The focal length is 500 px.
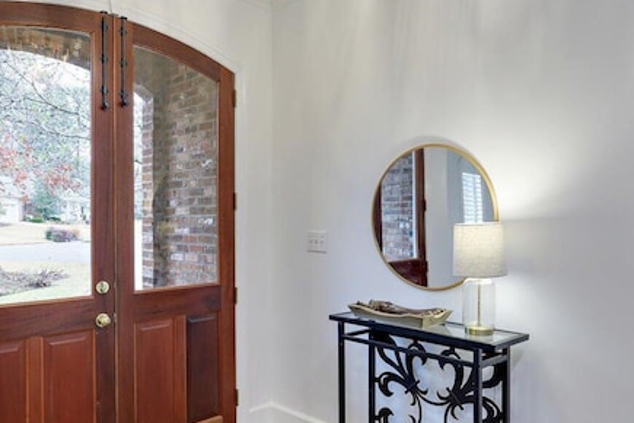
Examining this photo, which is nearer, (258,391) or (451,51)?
(451,51)

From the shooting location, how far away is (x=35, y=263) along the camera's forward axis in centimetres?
237

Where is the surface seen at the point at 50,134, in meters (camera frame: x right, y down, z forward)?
(-1.30, -0.37, 2.43)

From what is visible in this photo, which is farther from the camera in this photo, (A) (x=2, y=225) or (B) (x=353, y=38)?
(B) (x=353, y=38)

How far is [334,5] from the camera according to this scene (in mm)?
2984

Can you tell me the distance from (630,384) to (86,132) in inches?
104

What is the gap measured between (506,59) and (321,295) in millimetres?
1623

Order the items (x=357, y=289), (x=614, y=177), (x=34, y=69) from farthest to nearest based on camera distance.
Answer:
(x=357, y=289), (x=34, y=69), (x=614, y=177)

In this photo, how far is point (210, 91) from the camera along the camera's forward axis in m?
3.08

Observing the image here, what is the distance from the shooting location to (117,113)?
2.63 meters

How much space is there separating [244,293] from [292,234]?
49cm

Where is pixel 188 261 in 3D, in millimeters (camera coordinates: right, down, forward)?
(-764, 300, 2970)

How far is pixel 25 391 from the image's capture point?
231cm

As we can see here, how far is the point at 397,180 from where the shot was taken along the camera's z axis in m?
2.64

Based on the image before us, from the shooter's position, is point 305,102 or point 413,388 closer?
point 413,388

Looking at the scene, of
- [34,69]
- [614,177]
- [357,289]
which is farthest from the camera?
[357,289]

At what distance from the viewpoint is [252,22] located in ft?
10.8

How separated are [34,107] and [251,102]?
129 centimetres

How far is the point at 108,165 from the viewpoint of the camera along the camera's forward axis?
102 inches

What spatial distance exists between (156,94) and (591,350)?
8.06 ft

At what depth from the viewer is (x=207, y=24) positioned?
120 inches

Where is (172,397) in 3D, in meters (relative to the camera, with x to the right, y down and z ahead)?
(-0.83, 1.07, 2.84)

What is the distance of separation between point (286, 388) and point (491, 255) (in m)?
1.79
